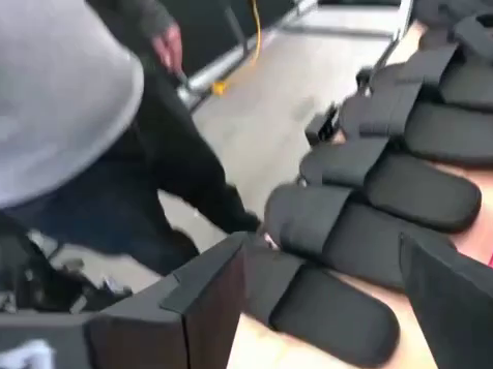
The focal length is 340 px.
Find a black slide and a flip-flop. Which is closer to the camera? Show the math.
Black slide: pixel (430, 196), depth ≈ 45.7 cm
Flip-flop: pixel (444, 133), depth ≈ 50.6 cm
Comparison: 45.7 < 50.6
Closer to the camera: black slide
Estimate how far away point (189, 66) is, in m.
2.661
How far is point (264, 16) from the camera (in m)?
2.795
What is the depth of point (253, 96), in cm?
231.7
